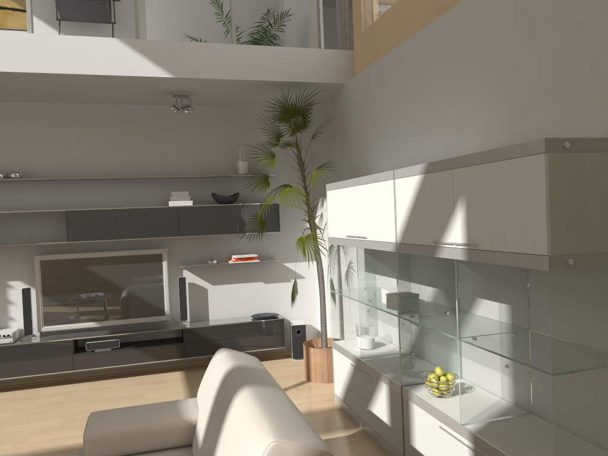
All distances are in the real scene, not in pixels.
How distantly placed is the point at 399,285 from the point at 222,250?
2.91 metres

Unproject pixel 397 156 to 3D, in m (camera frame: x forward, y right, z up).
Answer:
(3.85, 0.68, 0.52)

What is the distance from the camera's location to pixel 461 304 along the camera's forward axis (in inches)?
97.0

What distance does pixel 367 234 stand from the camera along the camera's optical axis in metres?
3.43

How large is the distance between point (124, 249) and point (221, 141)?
149cm

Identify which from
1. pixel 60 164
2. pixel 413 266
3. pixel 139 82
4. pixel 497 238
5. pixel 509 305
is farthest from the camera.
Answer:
pixel 60 164

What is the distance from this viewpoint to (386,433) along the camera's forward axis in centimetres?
330

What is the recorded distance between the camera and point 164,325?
5356mm

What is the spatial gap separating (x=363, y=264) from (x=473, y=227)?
1.39m

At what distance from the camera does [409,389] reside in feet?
9.85

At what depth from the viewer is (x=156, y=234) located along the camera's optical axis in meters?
5.10

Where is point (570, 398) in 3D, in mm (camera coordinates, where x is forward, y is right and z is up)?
(1904, 963, -615)

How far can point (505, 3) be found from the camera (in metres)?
2.64

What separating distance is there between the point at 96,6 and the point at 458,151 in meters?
3.59

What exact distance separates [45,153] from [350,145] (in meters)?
2.93

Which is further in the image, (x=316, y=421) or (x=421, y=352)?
(x=316, y=421)

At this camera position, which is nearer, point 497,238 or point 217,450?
point 217,450

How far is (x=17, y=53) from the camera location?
402 cm

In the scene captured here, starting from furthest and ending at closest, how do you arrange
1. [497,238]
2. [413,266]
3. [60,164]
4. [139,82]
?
[60,164]
[139,82]
[413,266]
[497,238]

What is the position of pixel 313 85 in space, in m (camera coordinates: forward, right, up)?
(4.80, 0.08, 1.30)

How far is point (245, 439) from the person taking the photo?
1716 mm

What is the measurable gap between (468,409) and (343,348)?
5.18 ft

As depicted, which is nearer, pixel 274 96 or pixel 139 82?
pixel 139 82
